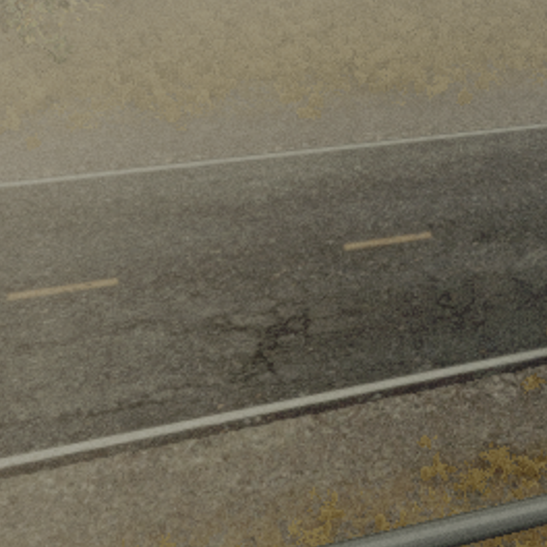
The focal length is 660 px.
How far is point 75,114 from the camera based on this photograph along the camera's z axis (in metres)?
19.3

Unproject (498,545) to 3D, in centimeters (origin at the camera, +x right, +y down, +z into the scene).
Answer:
(418, 495, 1224)

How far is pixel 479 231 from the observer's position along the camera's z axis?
53.2 ft

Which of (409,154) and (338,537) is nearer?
(338,537)

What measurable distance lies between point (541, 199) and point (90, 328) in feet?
37.6

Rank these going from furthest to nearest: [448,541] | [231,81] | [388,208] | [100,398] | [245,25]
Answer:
1. [245,25]
2. [231,81]
3. [388,208]
4. [100,398]
5. [448,541]

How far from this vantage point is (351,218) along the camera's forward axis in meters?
16.6

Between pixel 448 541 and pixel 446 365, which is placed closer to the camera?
pixel 448 541

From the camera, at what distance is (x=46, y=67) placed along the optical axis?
2095 cm

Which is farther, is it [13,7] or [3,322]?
[13,7]

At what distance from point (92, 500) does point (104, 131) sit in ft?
33.1

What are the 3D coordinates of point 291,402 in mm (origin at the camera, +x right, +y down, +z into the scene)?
(461, 2554, 13928)

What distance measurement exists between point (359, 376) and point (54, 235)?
26.0 feet

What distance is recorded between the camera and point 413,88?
66.2ft

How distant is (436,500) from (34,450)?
754 centimetres

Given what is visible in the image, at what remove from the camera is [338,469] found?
13237mm

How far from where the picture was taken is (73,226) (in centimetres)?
1681

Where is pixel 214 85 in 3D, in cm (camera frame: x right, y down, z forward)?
(-168, -570, 2004)

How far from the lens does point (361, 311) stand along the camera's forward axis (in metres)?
15.0

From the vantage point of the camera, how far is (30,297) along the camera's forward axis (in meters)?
15.6

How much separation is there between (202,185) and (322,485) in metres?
8.20

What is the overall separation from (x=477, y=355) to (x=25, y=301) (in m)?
9.82

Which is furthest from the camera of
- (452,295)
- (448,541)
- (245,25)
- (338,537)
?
(245,25)
